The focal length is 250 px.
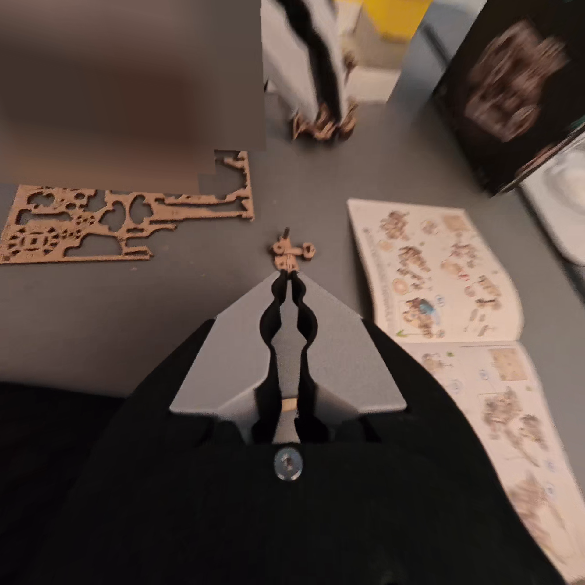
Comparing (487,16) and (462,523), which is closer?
(462,523)

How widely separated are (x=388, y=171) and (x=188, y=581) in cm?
33.5

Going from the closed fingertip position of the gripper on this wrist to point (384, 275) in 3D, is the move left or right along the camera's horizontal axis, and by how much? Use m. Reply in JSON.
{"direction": "right", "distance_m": 0.080}

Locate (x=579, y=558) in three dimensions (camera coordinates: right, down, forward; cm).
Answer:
(19.1, 17.7, 16.3)

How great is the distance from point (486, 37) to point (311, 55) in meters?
0.30

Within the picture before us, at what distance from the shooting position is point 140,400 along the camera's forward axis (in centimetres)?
6.6

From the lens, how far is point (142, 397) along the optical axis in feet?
0.22

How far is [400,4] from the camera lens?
1.252 ft

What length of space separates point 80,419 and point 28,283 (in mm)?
108

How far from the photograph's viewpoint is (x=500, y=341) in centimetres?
22.0

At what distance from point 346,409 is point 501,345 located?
23.0 centimetres

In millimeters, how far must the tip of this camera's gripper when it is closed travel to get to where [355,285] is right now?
87

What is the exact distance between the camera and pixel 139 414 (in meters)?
0.06

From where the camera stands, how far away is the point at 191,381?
2.81 inches

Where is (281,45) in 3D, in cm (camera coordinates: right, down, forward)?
(-0.5, -11.9, 11.8)

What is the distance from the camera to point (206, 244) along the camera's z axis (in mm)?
207

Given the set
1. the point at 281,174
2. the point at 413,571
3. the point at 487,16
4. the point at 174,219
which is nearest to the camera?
the point at 413,571

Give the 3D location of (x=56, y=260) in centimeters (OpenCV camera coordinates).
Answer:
(-17.0, -2.3, 17.6)

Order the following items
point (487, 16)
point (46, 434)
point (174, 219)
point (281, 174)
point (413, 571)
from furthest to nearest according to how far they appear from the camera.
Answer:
point (487, 16) > point (281, 174) > point (174, 219) > point (46, 434) > point (413, 571)

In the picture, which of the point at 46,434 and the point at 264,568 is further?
the point at 46,434

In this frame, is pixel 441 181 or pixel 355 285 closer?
pixel 355 285

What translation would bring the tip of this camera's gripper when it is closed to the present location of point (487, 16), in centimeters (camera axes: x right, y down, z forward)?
(22.4, -30.1, 12.6)

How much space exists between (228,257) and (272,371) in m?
0.15

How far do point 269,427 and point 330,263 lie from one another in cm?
14.0

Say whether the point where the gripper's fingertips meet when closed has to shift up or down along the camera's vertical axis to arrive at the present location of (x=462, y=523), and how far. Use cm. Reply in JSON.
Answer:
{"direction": "down", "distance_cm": 5.3}

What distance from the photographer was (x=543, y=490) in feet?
0.58

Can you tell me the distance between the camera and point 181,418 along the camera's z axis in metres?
0.06
